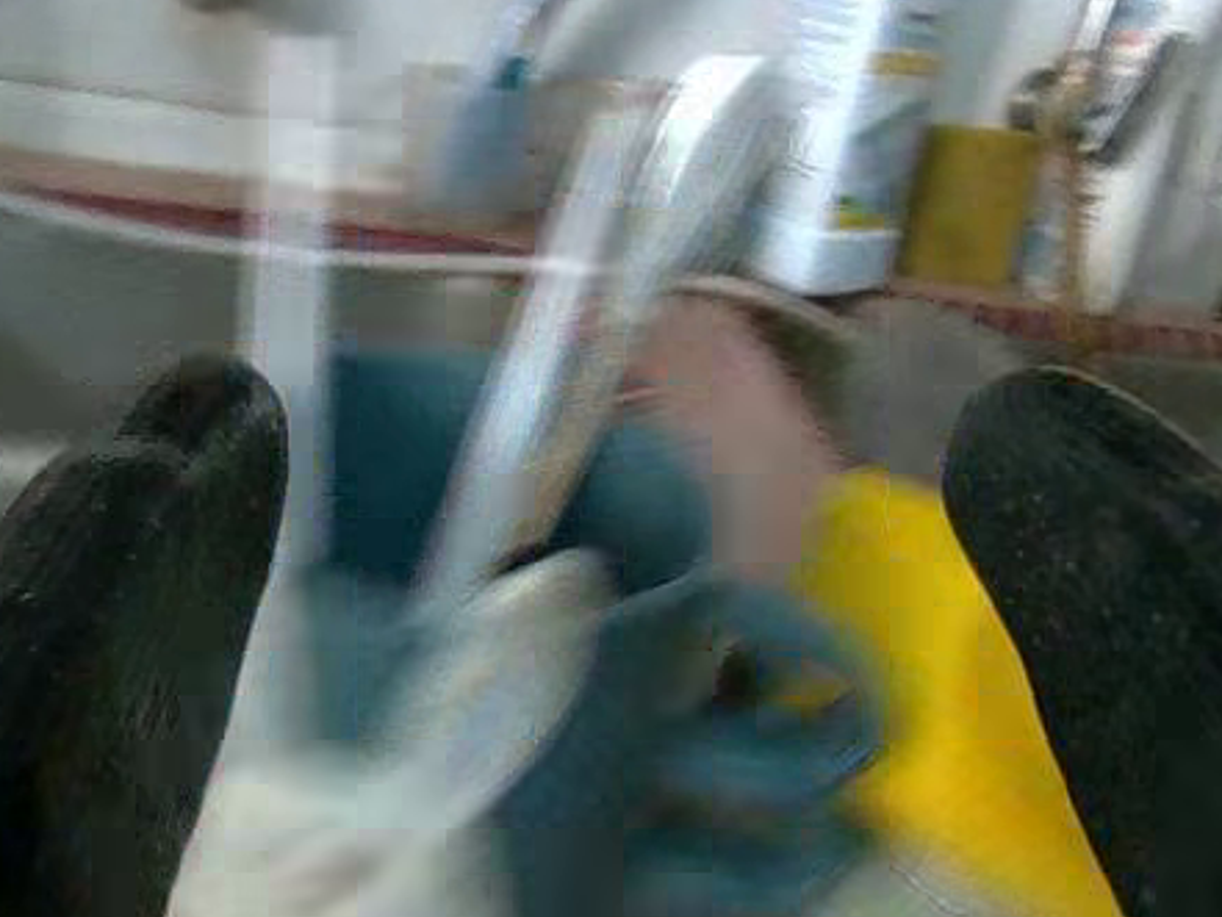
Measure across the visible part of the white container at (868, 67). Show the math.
Actual size ≈ 8.0 cm
Opposite edges: (786, 46), (936, 86)
Size in the image = √((936 - 786)² + (86 - 46)²) = 155 px
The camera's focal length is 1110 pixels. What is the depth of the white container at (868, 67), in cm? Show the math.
Depth = focal length · actual size / size in the image = 1110 · 8.0 / 155 = 57.3 cm
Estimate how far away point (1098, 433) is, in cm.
8.6
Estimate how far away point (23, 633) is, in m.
0.063
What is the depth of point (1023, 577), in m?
0.090
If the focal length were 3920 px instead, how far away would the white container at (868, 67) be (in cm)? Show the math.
Depth = focal length · actual size / size in the image = 3920 · 8.0 / 155 = 202.3 cm
